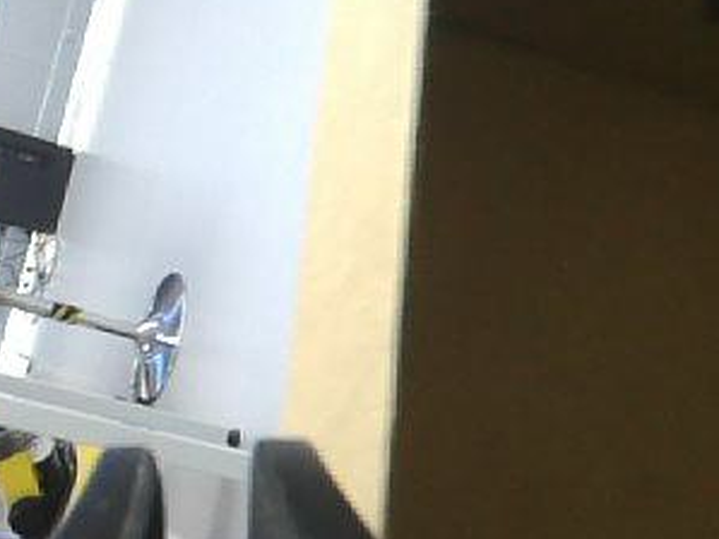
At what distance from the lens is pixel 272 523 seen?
3.92 inches

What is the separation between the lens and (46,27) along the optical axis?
12.471ft

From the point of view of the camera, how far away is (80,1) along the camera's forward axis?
3831 mm

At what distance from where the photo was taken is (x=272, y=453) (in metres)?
0.11
